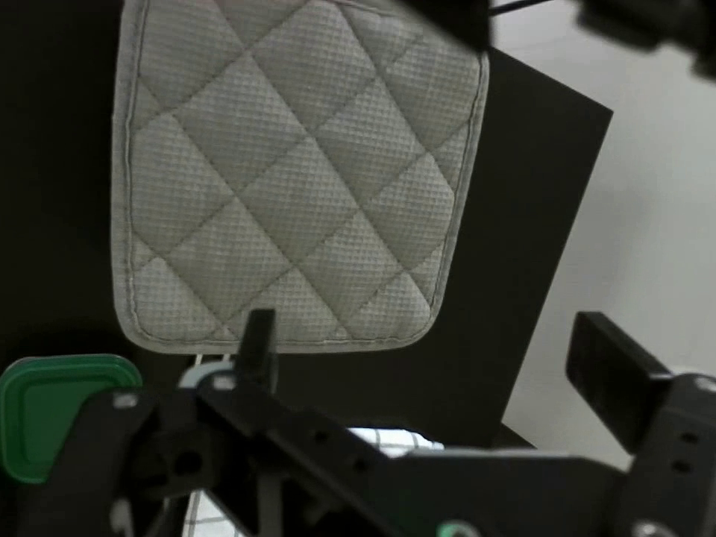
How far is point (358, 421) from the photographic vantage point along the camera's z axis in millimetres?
493

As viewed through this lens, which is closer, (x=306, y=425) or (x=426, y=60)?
(x=306, y=425)

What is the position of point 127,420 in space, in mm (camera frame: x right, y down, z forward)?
(-42, 28, 98)

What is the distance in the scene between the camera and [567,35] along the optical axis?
2.600 ft

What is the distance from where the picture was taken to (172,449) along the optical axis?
0.353 feet

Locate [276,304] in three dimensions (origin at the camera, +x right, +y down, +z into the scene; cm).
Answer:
(-4.9, 2.1, 32.1)

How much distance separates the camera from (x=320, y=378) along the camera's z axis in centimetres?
46.7

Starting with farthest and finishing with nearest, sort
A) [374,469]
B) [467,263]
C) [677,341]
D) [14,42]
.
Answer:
1. [677,341]
2. [467,263]
3. [14,42]
4. [374,469]

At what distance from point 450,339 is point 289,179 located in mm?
268

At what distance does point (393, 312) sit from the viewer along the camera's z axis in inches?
13.93

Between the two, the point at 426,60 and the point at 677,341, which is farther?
the point at 677,341

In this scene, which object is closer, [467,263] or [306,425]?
[306,425]

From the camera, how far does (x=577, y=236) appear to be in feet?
2.175

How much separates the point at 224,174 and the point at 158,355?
18.2 cm

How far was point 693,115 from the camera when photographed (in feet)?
1.919

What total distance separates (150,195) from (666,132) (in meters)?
0.551

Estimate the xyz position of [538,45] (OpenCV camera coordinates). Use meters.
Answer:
(0.266, -0.332, 0.838)

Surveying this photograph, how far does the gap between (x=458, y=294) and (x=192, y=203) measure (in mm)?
288

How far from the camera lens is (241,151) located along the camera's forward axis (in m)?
0.294

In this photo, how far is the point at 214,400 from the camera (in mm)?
107

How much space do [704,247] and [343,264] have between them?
1.335 ft

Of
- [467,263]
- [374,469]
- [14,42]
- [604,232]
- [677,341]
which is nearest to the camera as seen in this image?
[374,469]

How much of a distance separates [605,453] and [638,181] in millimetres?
291
